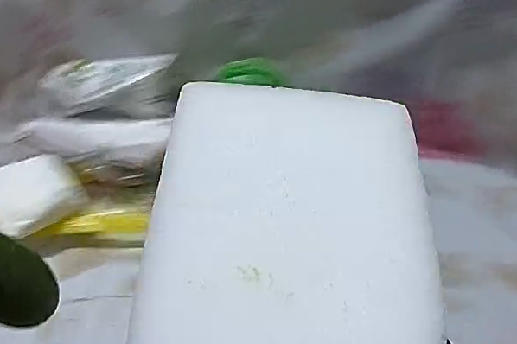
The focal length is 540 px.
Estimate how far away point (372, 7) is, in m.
0.404
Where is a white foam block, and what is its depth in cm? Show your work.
Position in the image: (288, 309)
Edge pixels: (141, 267), (439, 283)
Size in the image = √((439 - 141)² + (283 - 267)²) = 298 px
Actual size ≈ 6.6 cm
Distance = focal length · actual size / size in the image = 540 · 6.6 / 298 = 12.0 cm
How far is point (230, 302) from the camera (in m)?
0.109
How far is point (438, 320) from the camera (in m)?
0.112
